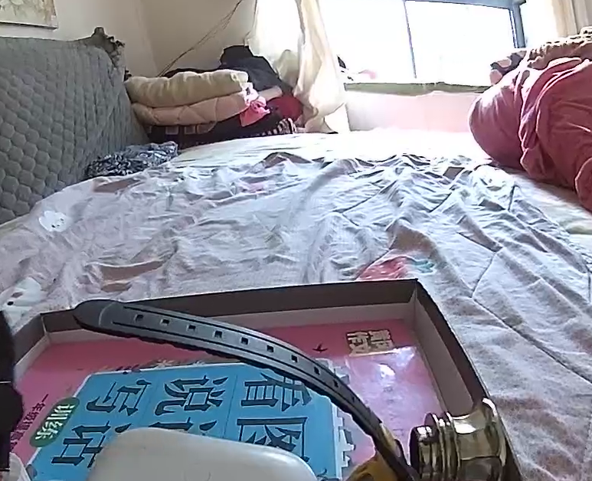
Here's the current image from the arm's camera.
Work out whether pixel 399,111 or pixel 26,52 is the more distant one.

pixel 399,111

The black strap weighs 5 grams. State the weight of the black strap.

5 grams

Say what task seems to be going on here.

Items seem to be getting gathered or sorted in a shallow box on a bed, though the exact task isn't clear.

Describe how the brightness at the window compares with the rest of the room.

The window is washed out and much brighter than the rest of the room.

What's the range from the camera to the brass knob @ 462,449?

0.5 ft

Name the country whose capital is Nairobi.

Nairobi is the capital of Kenya.

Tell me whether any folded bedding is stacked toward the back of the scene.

Yes, there is a folded stack.

